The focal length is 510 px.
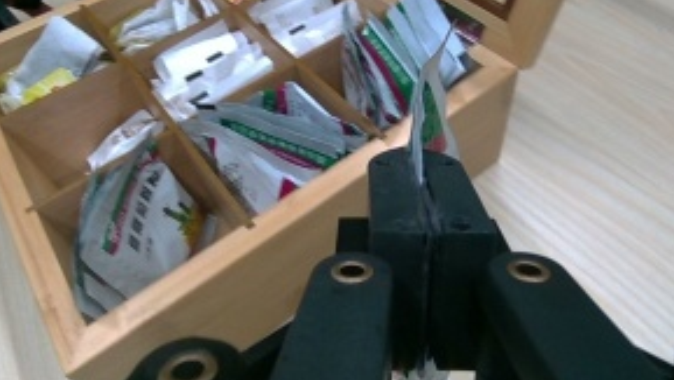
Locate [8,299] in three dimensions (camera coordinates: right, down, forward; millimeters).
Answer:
(-177, 59, 287)

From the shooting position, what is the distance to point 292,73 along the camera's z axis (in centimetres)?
26.5

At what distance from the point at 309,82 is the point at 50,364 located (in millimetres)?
190

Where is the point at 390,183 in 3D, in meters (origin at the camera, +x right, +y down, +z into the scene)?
(0.010, -0.001, 0.094)

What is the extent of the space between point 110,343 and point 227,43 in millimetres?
183

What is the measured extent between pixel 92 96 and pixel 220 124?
0.300 feet

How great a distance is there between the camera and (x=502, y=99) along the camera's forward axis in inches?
10.06

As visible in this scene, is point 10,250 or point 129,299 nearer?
point 129,299

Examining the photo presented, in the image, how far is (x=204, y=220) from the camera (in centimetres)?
27.1

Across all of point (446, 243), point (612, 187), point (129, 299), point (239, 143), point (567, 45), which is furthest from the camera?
point (567, 45)

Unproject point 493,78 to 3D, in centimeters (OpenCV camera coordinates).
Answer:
(7.7, -5.5, 24.2)

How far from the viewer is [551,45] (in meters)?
0.36

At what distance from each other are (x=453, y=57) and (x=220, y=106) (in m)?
0.11

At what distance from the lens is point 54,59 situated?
11.70 inches

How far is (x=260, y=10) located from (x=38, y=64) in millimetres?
132

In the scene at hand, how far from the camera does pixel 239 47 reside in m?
0.30

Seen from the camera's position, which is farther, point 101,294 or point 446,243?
point 101,294

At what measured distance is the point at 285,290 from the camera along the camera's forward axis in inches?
9.42

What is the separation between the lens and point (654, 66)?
0.34m

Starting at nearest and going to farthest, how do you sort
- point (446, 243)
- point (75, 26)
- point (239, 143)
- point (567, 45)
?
point (446, 243) < point (239, 143) < point (75, 26) < point (567, 45)

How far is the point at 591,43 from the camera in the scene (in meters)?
0.36

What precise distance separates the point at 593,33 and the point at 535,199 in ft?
0.55

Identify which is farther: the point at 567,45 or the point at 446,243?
the point at 567,45
